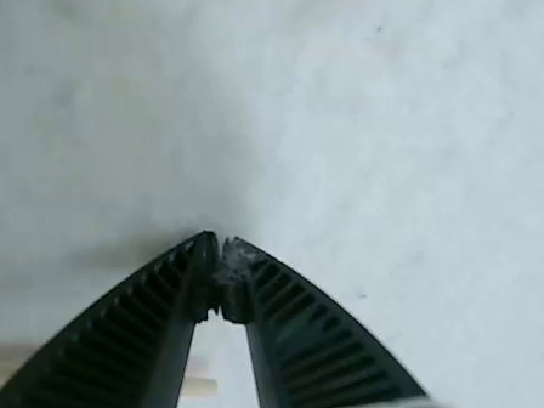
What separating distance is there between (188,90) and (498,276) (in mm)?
117

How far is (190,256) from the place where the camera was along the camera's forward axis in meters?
0.125

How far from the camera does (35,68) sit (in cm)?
13.1

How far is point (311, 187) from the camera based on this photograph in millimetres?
157

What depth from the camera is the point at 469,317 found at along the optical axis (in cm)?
18.5

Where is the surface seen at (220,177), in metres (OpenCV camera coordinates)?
(-0.014, -0.007, 0.150)

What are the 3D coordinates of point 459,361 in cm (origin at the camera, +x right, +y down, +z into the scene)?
(6.4, 5.3, 19.0)

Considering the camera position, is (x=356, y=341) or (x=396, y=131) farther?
(x=396, y=131)

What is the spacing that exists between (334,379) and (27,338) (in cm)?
9.8

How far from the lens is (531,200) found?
17.7 centimetres

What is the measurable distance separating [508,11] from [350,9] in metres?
0.047

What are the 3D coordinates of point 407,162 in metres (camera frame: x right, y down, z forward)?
(0.040, -0.012, 0.163)

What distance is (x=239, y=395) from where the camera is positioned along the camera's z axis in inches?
6.94

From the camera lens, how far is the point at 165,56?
0.138 metres

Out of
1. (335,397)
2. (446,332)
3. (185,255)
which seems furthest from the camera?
(446,332)

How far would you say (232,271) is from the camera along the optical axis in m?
0.126

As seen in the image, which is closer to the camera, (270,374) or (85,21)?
(270,374)

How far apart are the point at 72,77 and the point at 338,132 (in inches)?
2.83

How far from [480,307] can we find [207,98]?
0.374 feet

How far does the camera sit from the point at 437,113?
0.527ft

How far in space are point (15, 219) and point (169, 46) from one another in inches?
2.33

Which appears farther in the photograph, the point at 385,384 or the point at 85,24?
the point at 85,24

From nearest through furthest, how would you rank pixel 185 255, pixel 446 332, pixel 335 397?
1. pixel 335 397
2. pixel 185 255
3. pixel 446 332
